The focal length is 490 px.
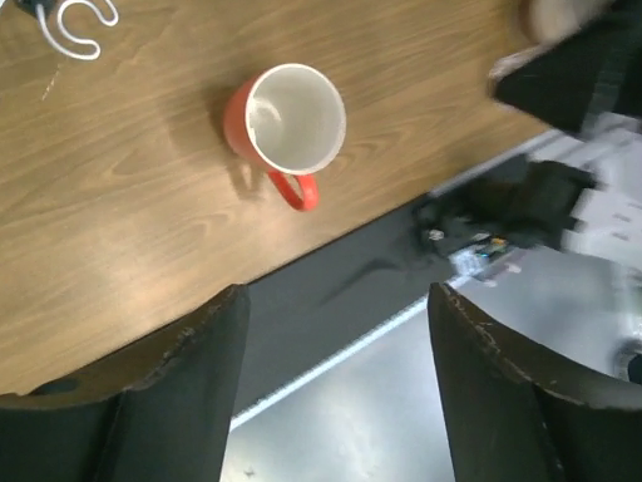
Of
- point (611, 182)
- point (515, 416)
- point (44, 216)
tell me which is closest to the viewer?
point (515, 416)

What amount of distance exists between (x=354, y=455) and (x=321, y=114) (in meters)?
0.40

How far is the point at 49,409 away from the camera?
0.05 meters

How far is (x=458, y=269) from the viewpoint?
1.982 feet

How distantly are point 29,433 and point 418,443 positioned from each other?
63.8cm

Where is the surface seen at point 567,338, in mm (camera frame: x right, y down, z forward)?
(377, 149, 731)

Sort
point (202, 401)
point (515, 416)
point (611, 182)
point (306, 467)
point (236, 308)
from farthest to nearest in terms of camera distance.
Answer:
point (611, 182)
point (306, 467)
point (236, 308)
point (202, 401)
point (515, 416)

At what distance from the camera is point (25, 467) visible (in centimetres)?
5.2

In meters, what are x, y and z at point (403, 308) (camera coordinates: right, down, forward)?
(0.097, 0.079, 0.575)

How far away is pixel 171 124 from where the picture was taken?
431 mm

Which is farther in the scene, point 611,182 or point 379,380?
point 611,182

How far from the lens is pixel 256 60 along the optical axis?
456mm

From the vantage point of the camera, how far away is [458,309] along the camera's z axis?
117 mm

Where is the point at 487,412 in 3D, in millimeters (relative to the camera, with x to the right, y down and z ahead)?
(30, 31, 88)

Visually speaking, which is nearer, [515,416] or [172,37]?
[515,416]

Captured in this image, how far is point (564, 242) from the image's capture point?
1.548 feet

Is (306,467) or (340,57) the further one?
(306,467)

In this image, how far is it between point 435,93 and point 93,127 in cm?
35.9

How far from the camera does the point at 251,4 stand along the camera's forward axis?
0.45m

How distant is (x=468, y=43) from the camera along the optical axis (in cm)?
56.5

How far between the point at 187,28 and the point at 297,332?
0.31 meters

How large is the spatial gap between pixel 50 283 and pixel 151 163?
127 mm

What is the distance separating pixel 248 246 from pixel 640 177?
0.64 meters
